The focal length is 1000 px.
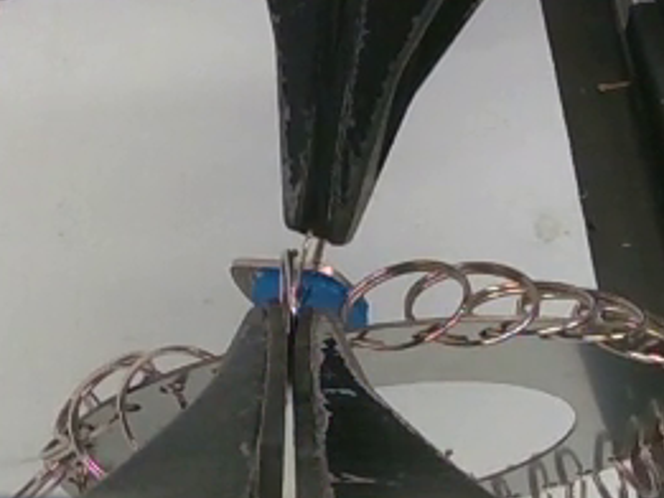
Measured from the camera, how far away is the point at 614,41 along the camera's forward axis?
465 millimetres

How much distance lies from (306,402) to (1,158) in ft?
1.22

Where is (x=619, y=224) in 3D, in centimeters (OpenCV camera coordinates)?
(12.0, -1.0, 41.8)

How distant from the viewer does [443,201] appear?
1.380 ft

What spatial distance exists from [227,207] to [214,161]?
0.079 feet

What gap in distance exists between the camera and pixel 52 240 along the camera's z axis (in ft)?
1.39

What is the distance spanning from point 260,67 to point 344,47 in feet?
1.02

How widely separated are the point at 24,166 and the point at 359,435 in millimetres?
376

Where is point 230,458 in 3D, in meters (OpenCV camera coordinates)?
(-0.009, 0.019, 0.091)

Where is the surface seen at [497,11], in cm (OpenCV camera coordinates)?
(7.8, -11.2, 46.6)

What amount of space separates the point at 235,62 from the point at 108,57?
6.1 cm

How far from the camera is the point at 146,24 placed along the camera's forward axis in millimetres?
473

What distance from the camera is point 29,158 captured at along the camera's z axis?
443 millimetres

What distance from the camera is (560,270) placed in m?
0.40

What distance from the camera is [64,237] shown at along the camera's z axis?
1.391 ft

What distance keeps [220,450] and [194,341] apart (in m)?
0.31

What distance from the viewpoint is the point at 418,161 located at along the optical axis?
16.95 inches

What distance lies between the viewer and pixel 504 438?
37.3 cm
